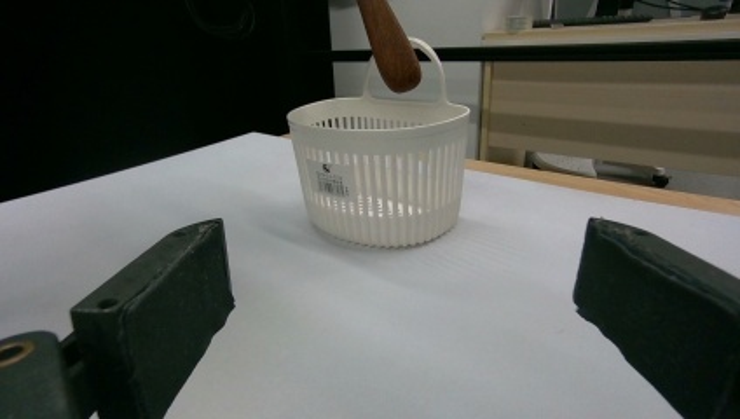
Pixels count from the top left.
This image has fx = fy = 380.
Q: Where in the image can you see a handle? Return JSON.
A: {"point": [390, 39]}
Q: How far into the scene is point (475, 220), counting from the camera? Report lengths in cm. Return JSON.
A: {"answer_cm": 34.9}
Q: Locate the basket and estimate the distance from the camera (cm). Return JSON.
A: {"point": [379, 170], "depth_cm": 27.8}
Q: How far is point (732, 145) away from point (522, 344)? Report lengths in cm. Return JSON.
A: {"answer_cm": 131.9}
